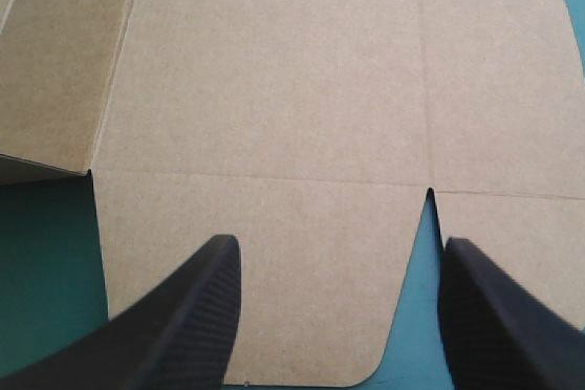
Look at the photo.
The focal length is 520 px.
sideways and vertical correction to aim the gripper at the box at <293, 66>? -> Correction is 1.1 inches to the left and 0.0 inches up.
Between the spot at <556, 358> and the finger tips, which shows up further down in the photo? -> The spot at <556, 358> is further down in the photo.
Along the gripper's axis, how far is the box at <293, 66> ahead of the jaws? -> Something like 8.3 inches.
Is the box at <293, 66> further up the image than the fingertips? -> Yes.
